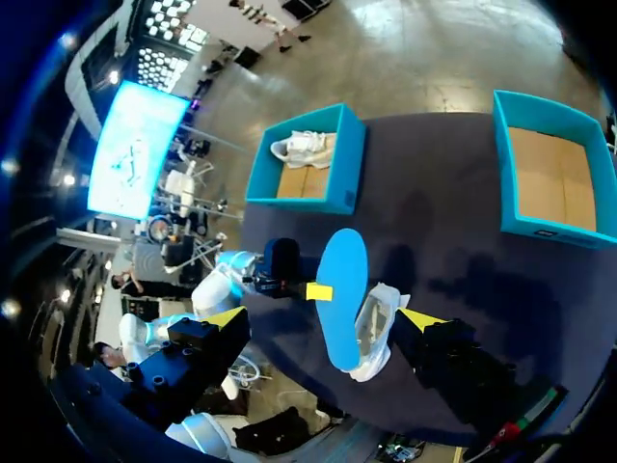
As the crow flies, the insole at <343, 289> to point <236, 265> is 0.261 m.
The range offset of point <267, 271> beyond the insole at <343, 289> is 0.067 m.
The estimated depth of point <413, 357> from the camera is 0.076 m.
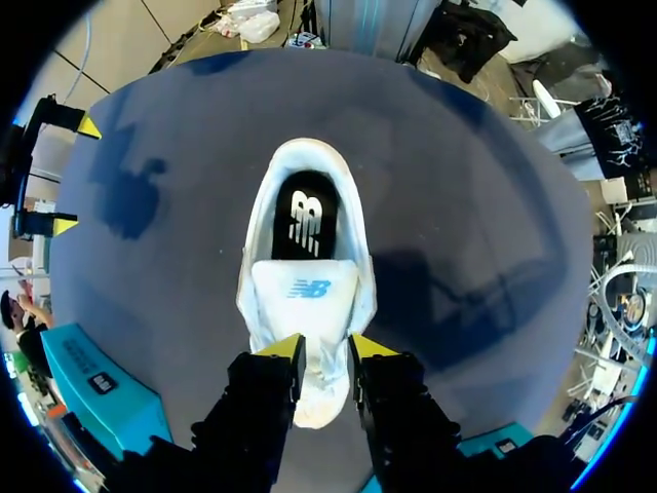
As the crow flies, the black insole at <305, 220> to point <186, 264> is 0.174 m.
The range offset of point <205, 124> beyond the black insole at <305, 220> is 0.044 m.
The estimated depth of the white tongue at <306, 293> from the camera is 0.134 m.
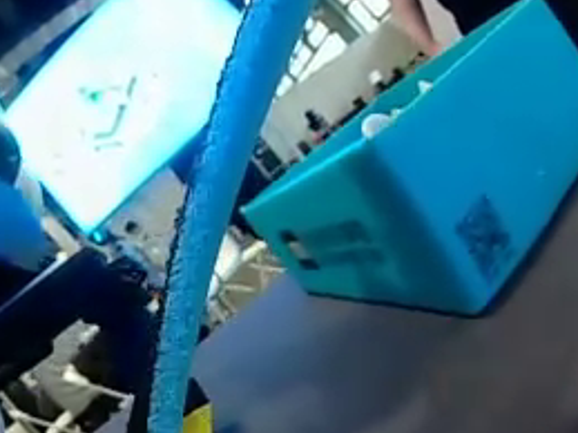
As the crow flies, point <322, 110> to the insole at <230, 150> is 6.665 m.
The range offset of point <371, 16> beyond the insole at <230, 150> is 6.103 m.
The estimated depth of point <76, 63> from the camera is 1.619 m.
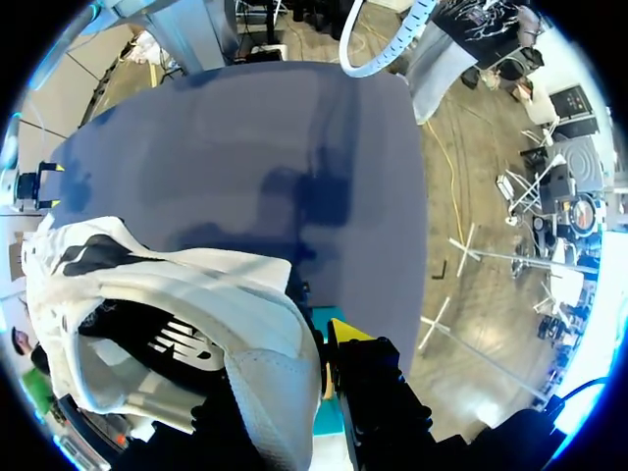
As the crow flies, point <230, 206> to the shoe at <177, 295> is 0.372 m.
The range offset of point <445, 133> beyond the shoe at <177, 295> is 1.211 m.
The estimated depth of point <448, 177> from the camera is 1.297 m.
